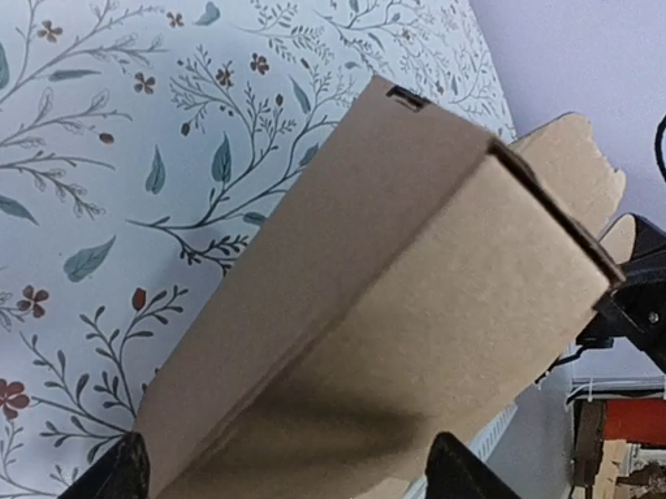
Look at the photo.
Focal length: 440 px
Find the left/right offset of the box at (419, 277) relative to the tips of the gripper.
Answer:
0.9 inches to the right to line up with the box at (419, 277).
